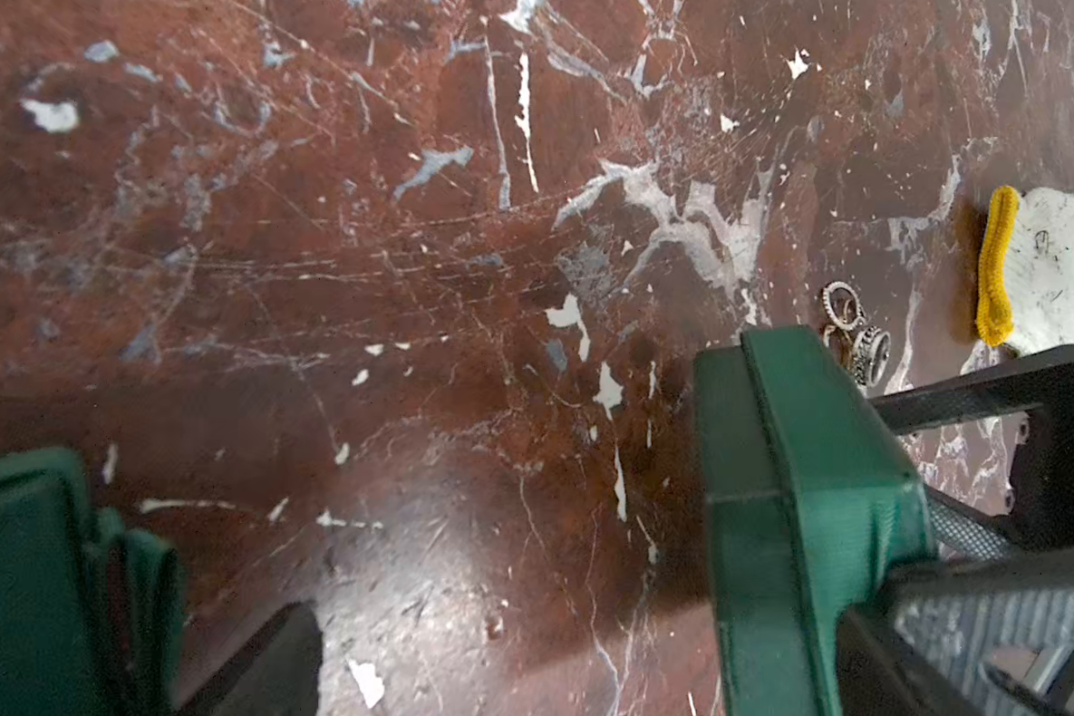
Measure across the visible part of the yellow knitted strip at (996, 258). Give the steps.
Actual size: about 7.9 cm
Edges: (992, 346), (1001, 186)
Size in the image = sqrt((1001 - 992)^2 + (346 - 186)^2) = 160 px
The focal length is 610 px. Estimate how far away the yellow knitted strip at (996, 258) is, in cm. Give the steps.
Depth = focal length * actual size / size in the image = 610 * 7.9 / 160 = 30.1 cm
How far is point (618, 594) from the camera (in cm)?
16.7
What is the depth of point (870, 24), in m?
0.266
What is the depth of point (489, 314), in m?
0.147
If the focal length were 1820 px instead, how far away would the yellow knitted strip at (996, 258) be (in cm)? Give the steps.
Depth = focal length * actual size / size in the image = 1820 * 7.9 / 160 = 89.9 cm
